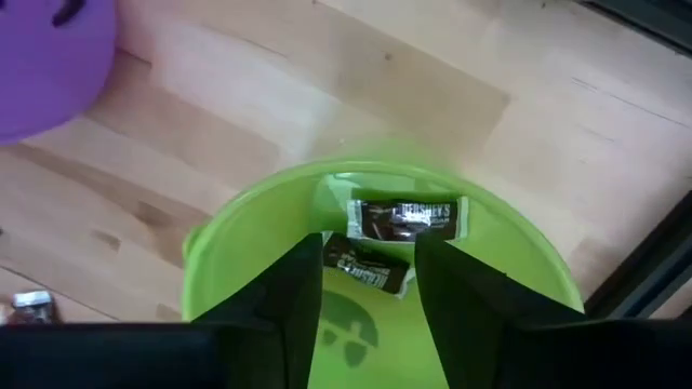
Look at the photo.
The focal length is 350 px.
1. Let me know how far beyond the spot at (x=210, y=279) the spot at (x=542, y=126) sits along the viewing direction. Answer in cm. Leave out the unit.
5.8
2. 40cm: is the spot at (x=229, y=84) farther than that from the camera?
no
3. what depth is the spot at (x=489, y=286) at
Answer in cm. Leave out the unit.
7.2
